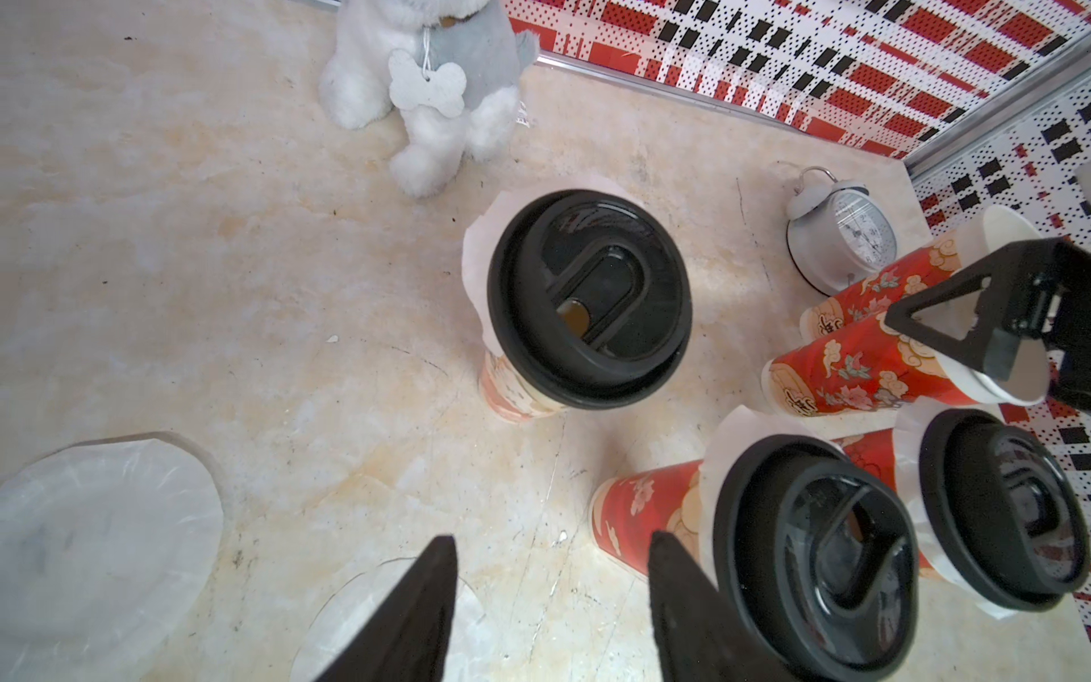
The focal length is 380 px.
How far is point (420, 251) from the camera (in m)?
0.328
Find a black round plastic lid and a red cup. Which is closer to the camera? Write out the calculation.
Black round plastic lid: at (812, 531), depth ≈ 14.4 cm
Red cup: at (645, 503), depth ≈ 22.1 cm
Compare the depths: 14.4 < 22.1
Answer: black round plastic lid
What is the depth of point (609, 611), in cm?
28.6
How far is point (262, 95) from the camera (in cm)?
32.8
